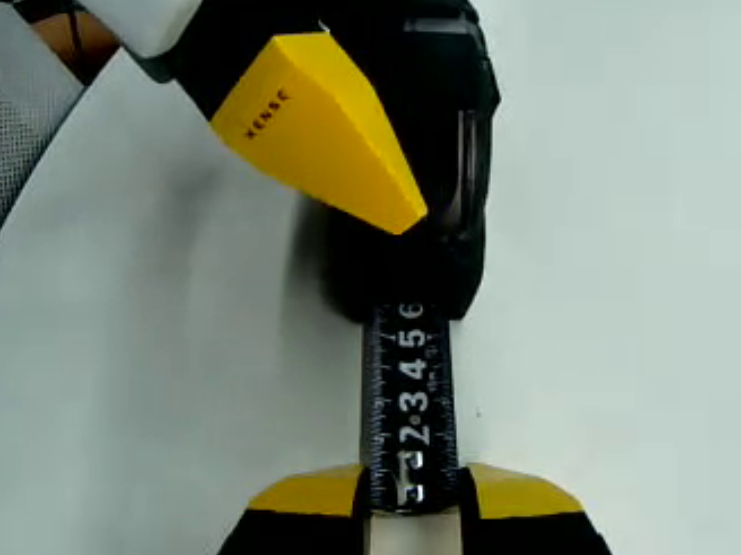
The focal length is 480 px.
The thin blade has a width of 23 millimetres.
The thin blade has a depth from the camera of 120 millimetres.
